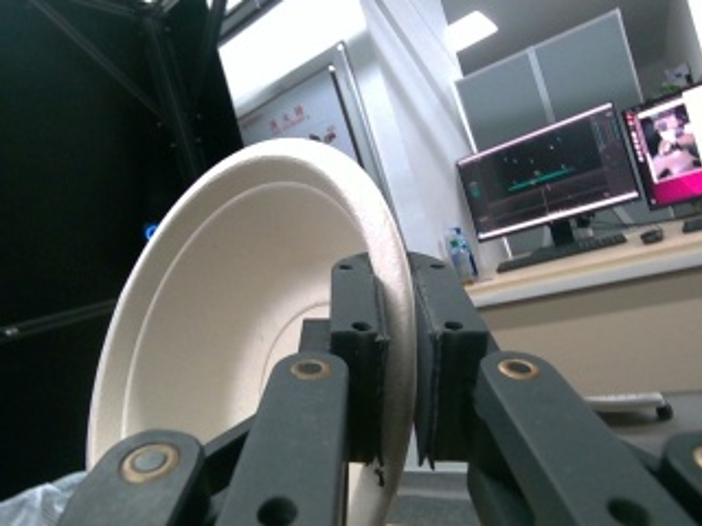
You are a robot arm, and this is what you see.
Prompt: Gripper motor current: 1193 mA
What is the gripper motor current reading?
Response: 1193 mA

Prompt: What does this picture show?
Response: A robot gripper pinches the rim of a bowl in a room with a desk and computer monitors in the background.

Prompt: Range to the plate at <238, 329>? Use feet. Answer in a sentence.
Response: The z-distance from the camera to the plate at <238, 329> is 0.7 ft.

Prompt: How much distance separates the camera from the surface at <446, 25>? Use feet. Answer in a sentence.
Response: In this image, the depth of the surface at <446, 25> is roughly 7.4 ft.

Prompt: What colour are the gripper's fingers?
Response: Dark grey or black

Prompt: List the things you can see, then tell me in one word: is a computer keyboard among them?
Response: Yes

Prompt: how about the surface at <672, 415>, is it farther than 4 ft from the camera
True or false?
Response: True

